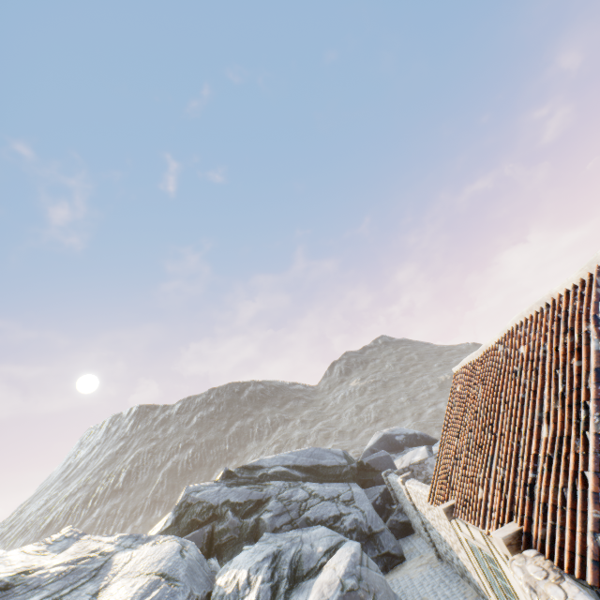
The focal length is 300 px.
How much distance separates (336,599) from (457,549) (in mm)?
4210

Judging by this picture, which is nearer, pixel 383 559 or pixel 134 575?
pixel 134 575

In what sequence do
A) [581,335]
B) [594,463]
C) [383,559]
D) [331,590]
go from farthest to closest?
[383,559] > [331,590] > [581,335] > [594,463]

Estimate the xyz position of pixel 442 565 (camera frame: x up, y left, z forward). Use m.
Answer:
(-10.72, -5.77, 12.10)

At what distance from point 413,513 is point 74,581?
14196 millimetres

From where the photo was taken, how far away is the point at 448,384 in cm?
7250

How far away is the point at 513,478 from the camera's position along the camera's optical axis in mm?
5062

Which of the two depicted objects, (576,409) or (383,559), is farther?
(383,559)

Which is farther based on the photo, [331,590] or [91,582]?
[91,582]

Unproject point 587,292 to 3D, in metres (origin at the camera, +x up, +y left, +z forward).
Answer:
(0.13, -4.53, 4.73)

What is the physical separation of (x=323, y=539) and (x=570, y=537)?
36.7 feet

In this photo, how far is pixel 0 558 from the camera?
1168 centimetres

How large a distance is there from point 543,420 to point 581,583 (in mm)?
2077

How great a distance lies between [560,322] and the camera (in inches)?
206

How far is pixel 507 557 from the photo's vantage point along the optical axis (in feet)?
16.9

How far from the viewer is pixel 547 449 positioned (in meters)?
4.41

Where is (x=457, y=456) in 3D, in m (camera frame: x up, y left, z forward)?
(-4.11, -4.16, 7.91)

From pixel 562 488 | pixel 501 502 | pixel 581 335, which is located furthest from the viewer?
pixel 501 502

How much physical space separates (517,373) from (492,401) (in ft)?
3.55

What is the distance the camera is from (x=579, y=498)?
357 cm

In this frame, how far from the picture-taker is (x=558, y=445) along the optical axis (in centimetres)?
423

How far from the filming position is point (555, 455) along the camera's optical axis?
421 centimetres

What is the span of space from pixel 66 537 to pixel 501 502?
1801cm
